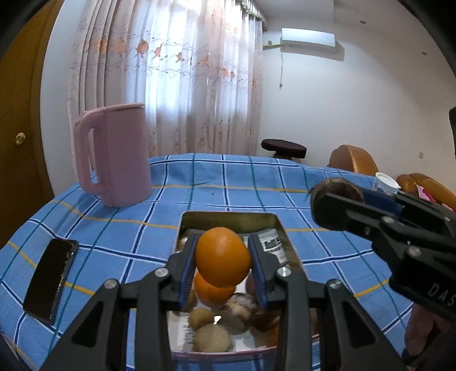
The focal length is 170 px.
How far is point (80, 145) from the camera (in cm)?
21.5
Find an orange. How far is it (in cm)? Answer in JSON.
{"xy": [222, 256], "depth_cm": 9.3}
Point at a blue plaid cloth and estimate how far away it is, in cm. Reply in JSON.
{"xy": [124, 244], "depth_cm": 23.7}
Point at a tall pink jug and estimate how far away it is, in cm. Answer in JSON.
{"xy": [124, 183], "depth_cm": 32.2}
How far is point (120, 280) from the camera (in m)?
0.178
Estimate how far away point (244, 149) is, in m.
2.261
